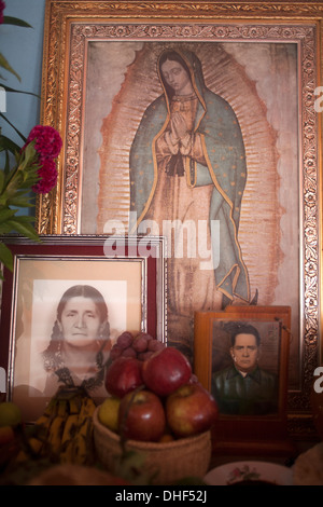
est. distance point <64, 125> to the apple pile located at <156, 398> (mm) = 645
the ceramic plate located at <250, 474> camera distance (mm) = 776
the woven basket located at <157, 454> camera depth (mm) = 697
measured depth of point <172, 105> (mm) = 1123
the red apple located at <191, 410> camera range (mm) = 723
the apple pile located at <156, 398> distance from viewpoint (mm) = 739
